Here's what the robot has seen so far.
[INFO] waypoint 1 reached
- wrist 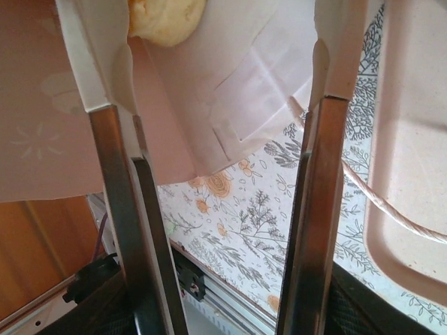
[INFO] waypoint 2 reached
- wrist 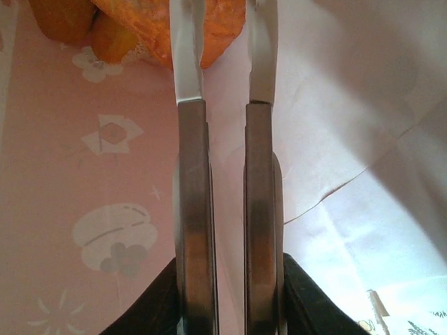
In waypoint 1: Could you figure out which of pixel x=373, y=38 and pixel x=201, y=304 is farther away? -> Pixel x=201, y=304
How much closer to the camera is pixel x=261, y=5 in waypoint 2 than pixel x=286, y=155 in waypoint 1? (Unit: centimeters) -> 14.1 centimeters
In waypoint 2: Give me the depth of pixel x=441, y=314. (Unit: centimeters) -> 15.1 centimeters
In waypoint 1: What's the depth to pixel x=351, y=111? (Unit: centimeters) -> 17.7 centimeters
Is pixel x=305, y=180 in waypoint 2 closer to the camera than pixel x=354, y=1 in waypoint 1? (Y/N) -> N
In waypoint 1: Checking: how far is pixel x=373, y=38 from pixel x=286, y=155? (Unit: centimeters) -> 9.9 centimeters
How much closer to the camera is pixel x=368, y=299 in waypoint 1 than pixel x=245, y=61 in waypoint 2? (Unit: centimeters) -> 13.7 centimeters
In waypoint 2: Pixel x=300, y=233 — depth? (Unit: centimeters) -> 21.2 centimeters
